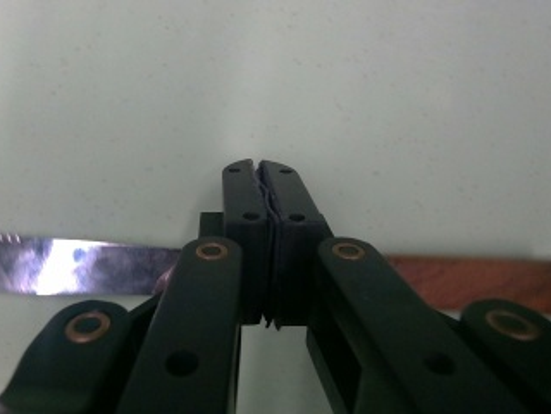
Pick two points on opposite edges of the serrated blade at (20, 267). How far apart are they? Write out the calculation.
Real span ≈ 1.6 cm
Endpoints: (19, 294), (23, 237)
Span in pixels = √((23 - 19)² + (294 - 237)²) = 57 px
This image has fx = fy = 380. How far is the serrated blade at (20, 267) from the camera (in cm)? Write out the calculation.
Distance = focal length × real span / span in pixels = 380 × 1.6 / 57 = 10.7 cm
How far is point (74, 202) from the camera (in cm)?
10.9
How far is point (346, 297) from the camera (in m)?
0.06
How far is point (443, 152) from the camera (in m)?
0.11
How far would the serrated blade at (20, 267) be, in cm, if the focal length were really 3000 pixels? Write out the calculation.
Distance = focal length × real span / span in pixels = 3000 × 1.6 / 57 = 84.2 cm
